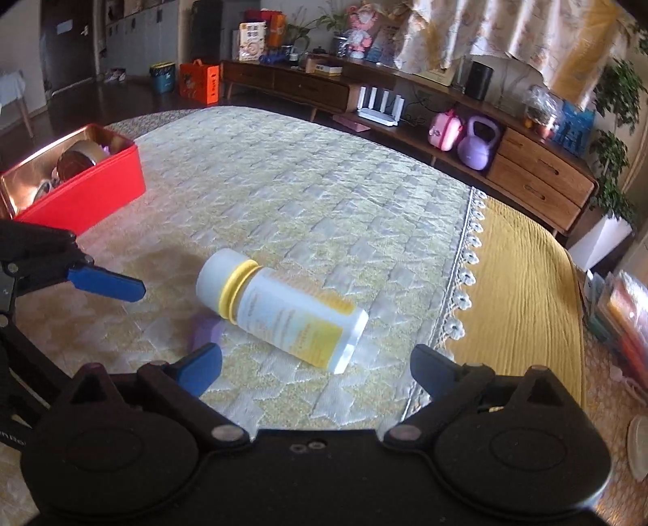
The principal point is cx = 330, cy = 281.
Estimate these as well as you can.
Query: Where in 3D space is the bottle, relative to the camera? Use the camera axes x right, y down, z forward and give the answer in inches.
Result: (-0.3, 1.0, 6.7)
